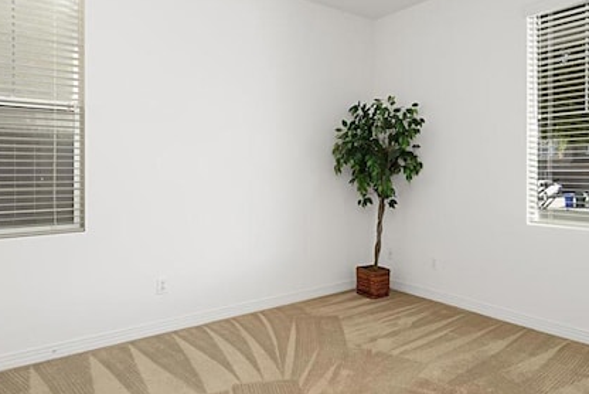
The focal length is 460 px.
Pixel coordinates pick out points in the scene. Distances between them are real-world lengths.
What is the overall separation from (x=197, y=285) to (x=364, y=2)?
9.82ft

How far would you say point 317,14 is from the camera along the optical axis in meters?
4.39

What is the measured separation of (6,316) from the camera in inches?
122

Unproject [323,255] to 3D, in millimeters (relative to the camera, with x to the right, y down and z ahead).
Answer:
(303, 576, 4573)

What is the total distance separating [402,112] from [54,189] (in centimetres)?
302

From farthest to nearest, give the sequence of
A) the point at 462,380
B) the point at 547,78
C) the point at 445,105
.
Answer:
the point at 445,105 > the point at 547,78 > the point at 462,380

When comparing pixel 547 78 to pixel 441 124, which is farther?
pixel 441 124

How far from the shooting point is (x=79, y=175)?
131 inches

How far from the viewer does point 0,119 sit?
3.08m

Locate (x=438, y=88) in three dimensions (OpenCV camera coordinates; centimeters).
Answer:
(134, -101, 412)

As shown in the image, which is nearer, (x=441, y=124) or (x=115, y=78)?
(x=115, y=78)

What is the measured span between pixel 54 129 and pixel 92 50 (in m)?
0.60

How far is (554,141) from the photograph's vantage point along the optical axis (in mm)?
3366

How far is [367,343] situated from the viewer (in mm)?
3306

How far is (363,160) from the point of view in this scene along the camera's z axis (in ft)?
13.9

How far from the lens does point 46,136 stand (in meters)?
3.22

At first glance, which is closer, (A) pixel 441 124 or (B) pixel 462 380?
(B) pixel 462 380

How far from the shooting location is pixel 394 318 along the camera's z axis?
3.82 metres

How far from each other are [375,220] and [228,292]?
5.84 ft

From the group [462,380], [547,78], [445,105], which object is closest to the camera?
[462,380]

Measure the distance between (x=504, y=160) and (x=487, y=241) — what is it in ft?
2.29

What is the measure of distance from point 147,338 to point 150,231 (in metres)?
0.78

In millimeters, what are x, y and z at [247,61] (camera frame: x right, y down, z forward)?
(-397, -1176, 3996)
